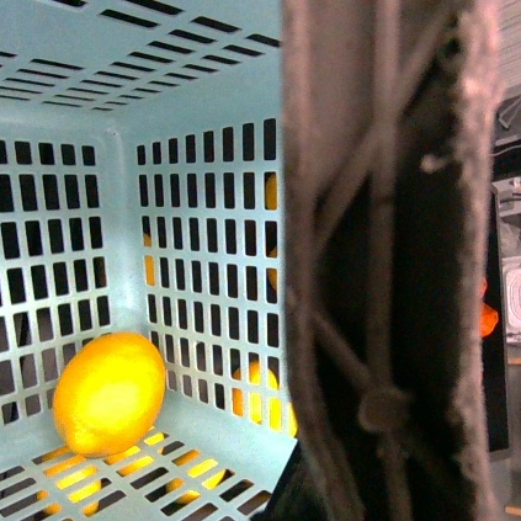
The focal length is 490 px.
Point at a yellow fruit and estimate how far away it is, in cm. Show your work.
Pixel: (111, 387)
Opposite edges: (64, 440), (156, 349)
Size in the image = sqrt((156 - 64)^2 + (440 - 349)^2) = 129 px
True size ≈ 7.6 cm
Distance = focal length * true size / size in the image = 490 * 7.6 / 129 = 28.9 cm
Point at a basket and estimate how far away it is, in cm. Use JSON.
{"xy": [95, 154], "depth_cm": 29.4}
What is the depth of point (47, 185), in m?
0.29
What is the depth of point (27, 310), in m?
0.28
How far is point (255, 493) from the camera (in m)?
0.27
